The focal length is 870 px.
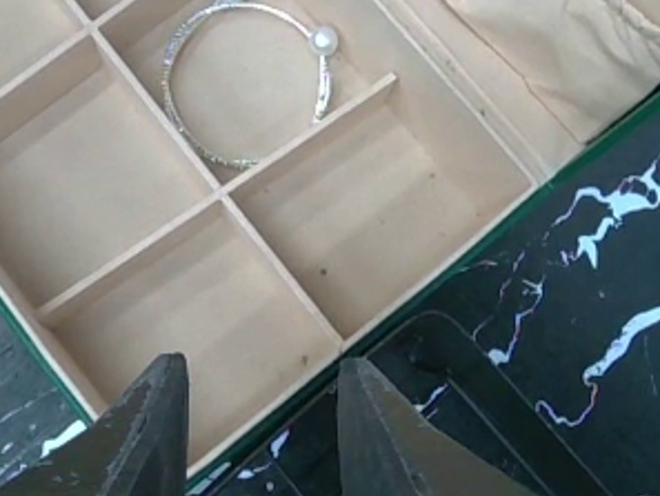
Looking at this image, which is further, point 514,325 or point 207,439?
point 514,325

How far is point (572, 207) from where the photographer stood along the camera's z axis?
36.6 cm

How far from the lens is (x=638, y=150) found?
1.228 feet

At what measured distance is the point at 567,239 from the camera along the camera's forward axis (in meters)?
0.363

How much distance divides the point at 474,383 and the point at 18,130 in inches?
8.12

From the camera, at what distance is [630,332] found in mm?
358

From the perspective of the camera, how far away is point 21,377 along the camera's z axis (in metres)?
0.327

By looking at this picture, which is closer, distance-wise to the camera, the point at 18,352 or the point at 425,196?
the point at 18,352

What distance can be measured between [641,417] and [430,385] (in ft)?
0.280

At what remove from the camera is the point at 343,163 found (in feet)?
1.153

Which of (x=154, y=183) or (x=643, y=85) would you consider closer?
(x=643, y=85)

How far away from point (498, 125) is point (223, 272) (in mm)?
117

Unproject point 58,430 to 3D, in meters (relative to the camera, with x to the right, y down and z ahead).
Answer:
(-0.104, 0.070, 0.325)

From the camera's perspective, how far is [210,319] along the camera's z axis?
33.4cm

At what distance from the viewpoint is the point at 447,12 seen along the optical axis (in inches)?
12.27

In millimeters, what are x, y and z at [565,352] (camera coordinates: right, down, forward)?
(93, 42, 353)

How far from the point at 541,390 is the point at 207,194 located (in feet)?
0.500

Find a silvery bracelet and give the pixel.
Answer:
(181, 110)
